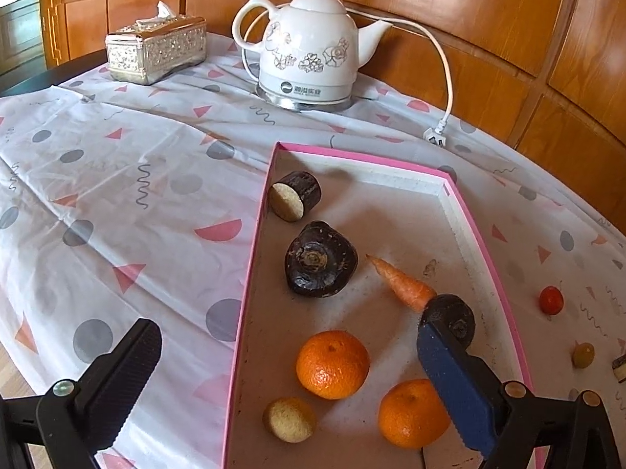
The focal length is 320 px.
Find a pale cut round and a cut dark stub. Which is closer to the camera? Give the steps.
Pale cut round: pixel (290, 419), depth ≈ 13.1 cm
Cut dark stub: pixel (295, 197), depth ≈ 23.9 cm
Depths: 13.1 < 23.9
Closer to the camera: pale cut round
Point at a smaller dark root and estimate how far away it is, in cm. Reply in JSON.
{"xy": [455, 319], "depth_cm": 17.8}
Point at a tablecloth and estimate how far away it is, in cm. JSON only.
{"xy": [97, 191], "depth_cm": 26.1}
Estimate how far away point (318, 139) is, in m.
0.344
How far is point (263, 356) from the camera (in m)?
0.176
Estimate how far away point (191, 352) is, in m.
0.173
